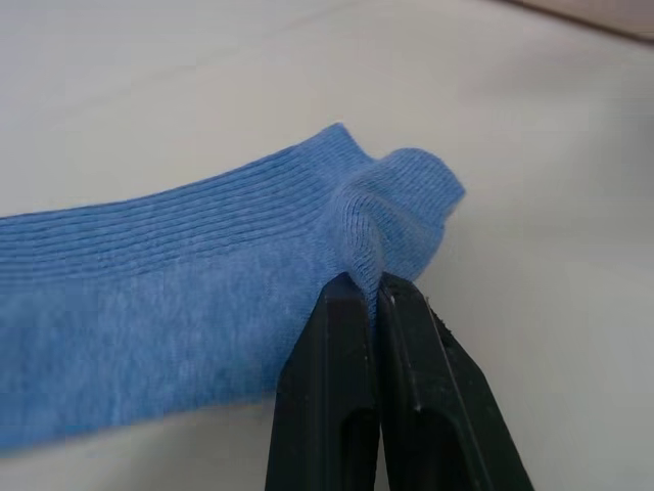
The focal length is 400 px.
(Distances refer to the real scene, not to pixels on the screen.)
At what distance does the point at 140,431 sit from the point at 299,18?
277mm

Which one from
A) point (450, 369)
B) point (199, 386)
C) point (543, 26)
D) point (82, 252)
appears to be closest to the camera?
point (450, 369)

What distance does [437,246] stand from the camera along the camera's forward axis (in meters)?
0.115

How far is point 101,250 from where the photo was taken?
0.361ft

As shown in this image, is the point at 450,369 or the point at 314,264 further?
the point at 314,264

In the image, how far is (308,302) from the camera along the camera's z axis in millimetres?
92

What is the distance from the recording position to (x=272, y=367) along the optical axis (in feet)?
0.278

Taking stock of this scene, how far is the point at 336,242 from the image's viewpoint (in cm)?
10.1

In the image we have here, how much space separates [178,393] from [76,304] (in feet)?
0.124

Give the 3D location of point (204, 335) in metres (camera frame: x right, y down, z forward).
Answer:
(-0.028, 0.021, 0.090)

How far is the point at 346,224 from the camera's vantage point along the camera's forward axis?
0.101m

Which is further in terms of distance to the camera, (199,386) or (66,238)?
(66,238)

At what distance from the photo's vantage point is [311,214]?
0.117 metres

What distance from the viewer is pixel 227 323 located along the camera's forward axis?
3.61 inches

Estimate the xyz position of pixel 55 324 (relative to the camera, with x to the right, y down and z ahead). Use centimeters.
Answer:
(-6.4, 1.9, 9.4)

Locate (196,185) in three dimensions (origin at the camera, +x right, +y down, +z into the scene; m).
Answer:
(-0.041, -0.018, 0.126)

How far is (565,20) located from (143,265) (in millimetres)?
301

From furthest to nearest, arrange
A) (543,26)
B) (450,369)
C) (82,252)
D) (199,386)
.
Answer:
(543,26) → (82,252) → (199,386) → (450,369)

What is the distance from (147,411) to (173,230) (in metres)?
0.050

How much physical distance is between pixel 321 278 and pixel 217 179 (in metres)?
0.054

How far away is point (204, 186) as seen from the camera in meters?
0.125

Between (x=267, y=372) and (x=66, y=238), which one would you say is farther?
(x=66, y=238)
